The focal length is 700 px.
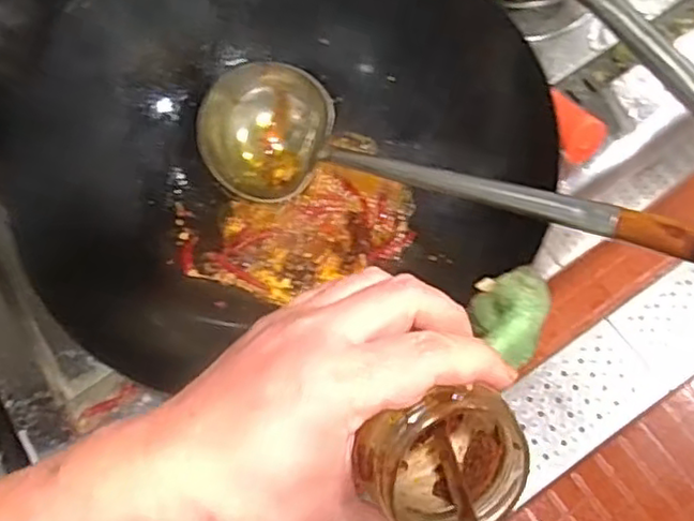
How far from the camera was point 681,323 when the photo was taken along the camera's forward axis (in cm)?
151.0

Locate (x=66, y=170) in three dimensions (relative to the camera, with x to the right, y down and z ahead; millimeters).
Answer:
(-232, -74, 597)

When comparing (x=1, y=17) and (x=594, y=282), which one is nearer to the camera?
(x=1, y=17)

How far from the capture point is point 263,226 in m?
0.683

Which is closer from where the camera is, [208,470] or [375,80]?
[208,470]

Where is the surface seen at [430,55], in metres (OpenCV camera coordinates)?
(0.080, -0.197, 0.667)

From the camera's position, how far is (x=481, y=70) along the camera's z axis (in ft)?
2.077

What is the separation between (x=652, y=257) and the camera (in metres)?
1.559

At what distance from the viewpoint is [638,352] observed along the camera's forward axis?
4.857 ft

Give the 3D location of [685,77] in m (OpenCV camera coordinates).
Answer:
(0.334, -0.180, 0.668)

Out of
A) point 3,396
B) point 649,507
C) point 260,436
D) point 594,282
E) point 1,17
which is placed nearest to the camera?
point 260,436

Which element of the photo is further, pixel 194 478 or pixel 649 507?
pixel 649 507

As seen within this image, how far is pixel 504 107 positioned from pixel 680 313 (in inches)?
44.13

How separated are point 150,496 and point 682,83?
63.0 centimetres

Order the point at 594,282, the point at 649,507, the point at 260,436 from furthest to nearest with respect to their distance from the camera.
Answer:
the point at 594,282 → the point at 649,507 → the point at 260,436

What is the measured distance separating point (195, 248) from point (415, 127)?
242 millimetres

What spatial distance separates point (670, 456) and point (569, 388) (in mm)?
243

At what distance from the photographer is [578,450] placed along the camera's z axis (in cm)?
139.1

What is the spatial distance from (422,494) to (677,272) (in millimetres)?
1448

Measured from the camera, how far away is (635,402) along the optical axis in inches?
56.51

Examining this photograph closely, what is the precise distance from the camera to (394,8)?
0.676 meters

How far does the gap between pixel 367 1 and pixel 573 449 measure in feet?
3.446

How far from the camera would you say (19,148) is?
0.634 m
